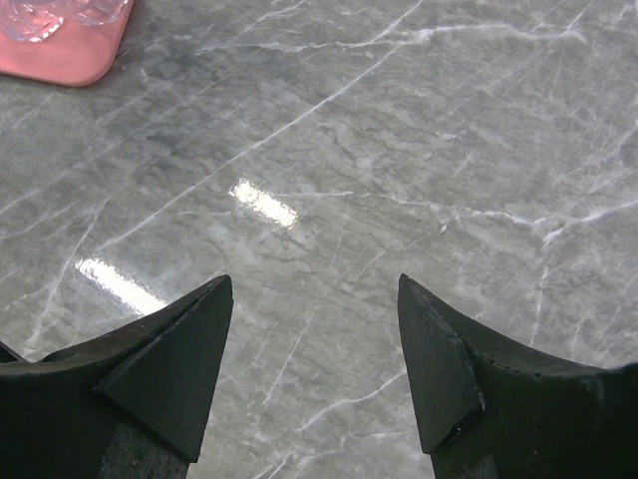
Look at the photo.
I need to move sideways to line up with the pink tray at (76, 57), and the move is 23.2 cm to the left.
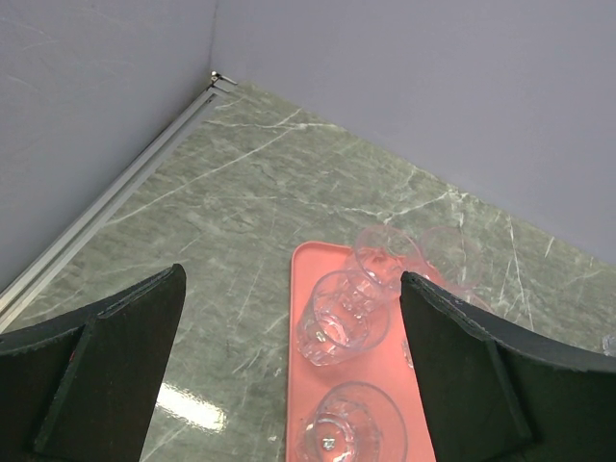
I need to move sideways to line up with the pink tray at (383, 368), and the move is 9.5 cm to the right.
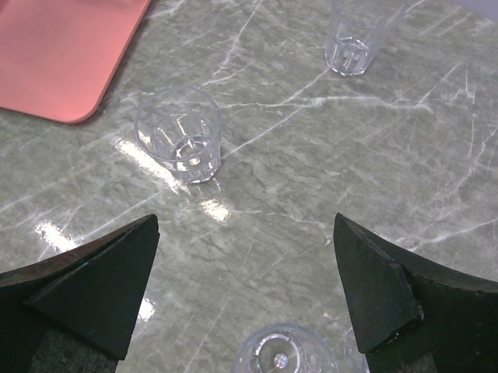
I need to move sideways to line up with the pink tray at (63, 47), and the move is 27.2 cm to the left.
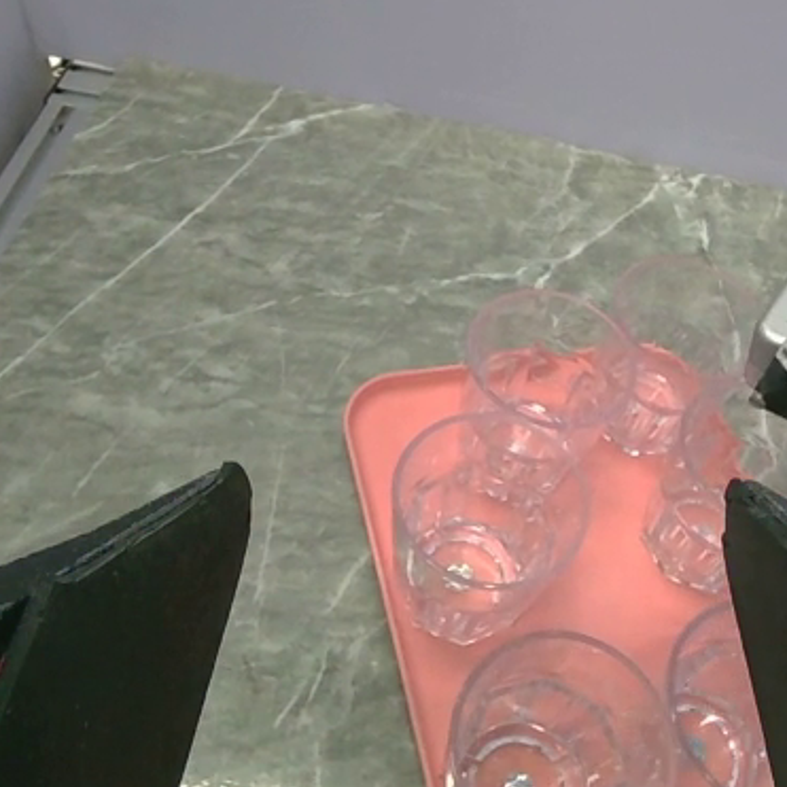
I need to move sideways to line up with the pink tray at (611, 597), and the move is 5.4 cm to the right.
